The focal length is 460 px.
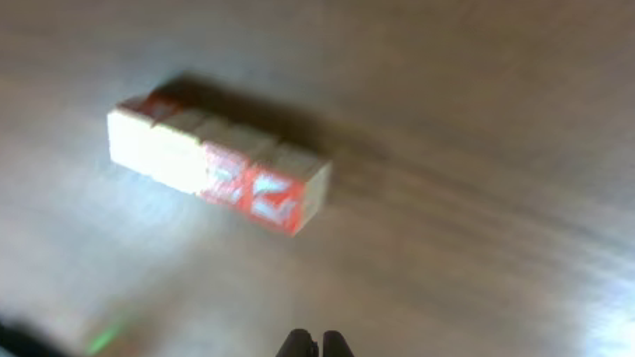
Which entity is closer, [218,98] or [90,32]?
[218,98]

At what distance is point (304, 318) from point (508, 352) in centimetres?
12.2

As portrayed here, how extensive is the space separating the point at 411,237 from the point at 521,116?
80mm

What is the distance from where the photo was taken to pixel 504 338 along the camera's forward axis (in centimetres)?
23.2

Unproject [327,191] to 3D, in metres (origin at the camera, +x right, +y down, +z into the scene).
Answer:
(0.006, 0.007, 0.244)

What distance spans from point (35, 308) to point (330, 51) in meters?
0.43

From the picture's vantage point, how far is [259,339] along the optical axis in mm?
319

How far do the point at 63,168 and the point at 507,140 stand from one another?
30.8cm

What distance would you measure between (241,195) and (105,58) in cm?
13.0

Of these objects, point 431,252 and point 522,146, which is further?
point 431,252

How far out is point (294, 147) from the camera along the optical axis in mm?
242

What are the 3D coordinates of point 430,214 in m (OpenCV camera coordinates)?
(0.055, 0.018, 0.223)

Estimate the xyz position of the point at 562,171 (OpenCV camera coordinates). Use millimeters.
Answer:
(102, -3, 189)

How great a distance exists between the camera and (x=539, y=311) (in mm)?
218

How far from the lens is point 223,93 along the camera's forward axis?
247mm

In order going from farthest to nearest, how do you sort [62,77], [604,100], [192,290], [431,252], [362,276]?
[192,290] → [62,77] → [362,276] → [431,252] → [604,100]

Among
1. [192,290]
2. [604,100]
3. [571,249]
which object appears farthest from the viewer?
[192,290]

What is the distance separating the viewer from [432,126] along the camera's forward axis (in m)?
0.20

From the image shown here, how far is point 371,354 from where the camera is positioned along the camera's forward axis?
0.912ft

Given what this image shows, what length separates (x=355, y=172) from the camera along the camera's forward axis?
0.758 ft

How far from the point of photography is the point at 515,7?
173mm

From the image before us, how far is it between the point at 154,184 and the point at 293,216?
0.13 metres
